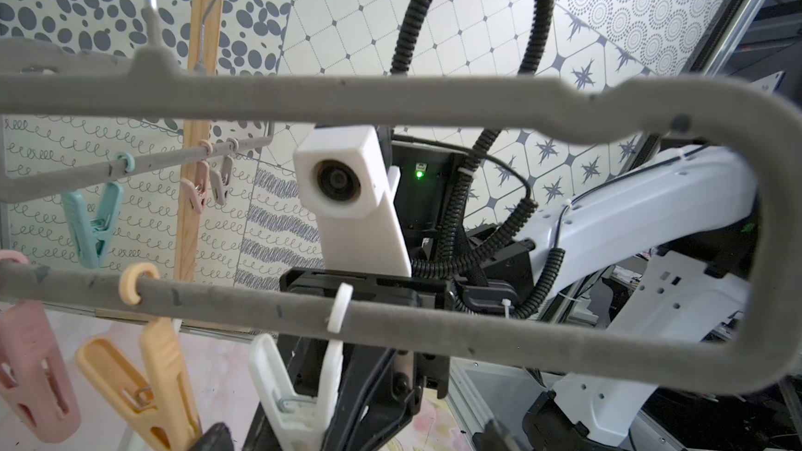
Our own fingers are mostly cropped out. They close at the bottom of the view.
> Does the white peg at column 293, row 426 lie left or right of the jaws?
left
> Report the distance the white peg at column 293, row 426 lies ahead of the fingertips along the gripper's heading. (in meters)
0.011 meters
